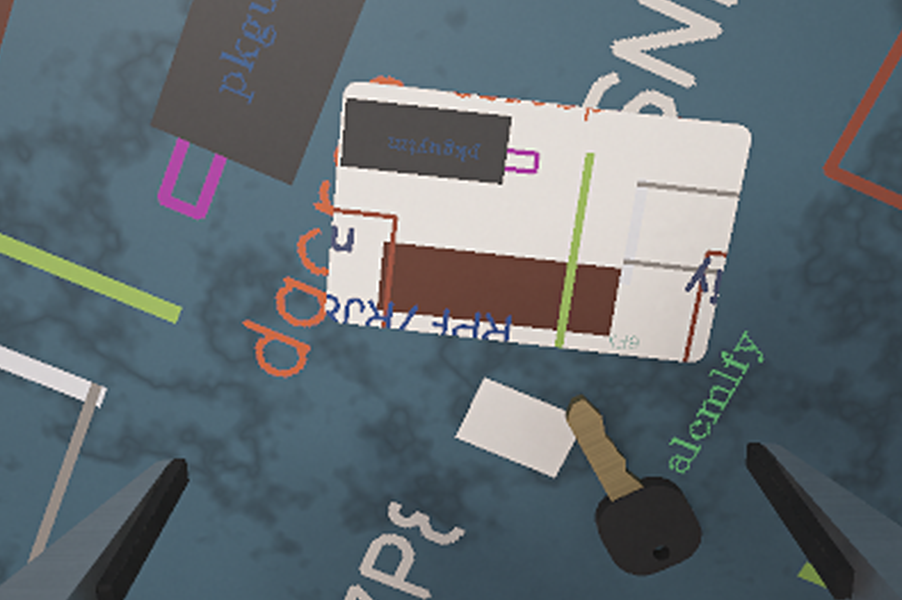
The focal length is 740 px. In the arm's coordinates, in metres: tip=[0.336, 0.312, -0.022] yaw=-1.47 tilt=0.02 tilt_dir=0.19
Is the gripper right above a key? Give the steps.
Key: pixel (633, 503)
Going straight down, the gripper lands at: (458, 327)
Error right in the image ≈ 0.039 m
Error up in the image ≈ -0.044 m
Image right, in the arm's axes = (cos(yaw), sin(yaw)) = (cos(-1.47), sin(-1.47)) = (0.101, -0.995)
Image up, in the arm's axes = (-sin(yaw), cos(yaw)) = (0.995, 0.101)
Move = error right × image right + error up × image up = 0.039 × (0.101, -0.995) + (-0.044) × (0.995, 0.101) = (-0.040, -0.043) m
Goal = tip + move = (0.336, 0.312) + (-0.040, -0.043) = (0.296, 0.269) m
Length of the move = √((-0.040)² + (-0.043)²) = 0.059 m
Lined up (within 0.02 m)? 0.059 ≥ 0.02, so no
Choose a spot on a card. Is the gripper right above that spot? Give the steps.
Card: pixel (530, 220)
Going straight down, the gripper lands at: (458, 327)
Error right in the image ≈ 0.017 m
Error up in the image ≈ 0.024 m
Image right, in the arm's axes = (cos(yaw), sin(yaw)) = (cos(-1.47), sin(-1.47)) = (0.101, -0.995)
Image up, in the arm's axes = (-sin(yaw), cos(yaw)) = (0.995, 0.101)
Move = error right × image right + error up × image up = 0.017 × (0.101, -0.995) + 0.024 × (0.995, 0.101) = (0.026, -0.014) m
Goal = tip + move = (0.336, 0.312) + (0.026, -0.014) = (0.362, 0.298) m
Length of the move = √(0.026² + (-0.014)²) = 0.030 m
Lined up (within 0.02 m)? 0.030 ≥ 0.02, so no
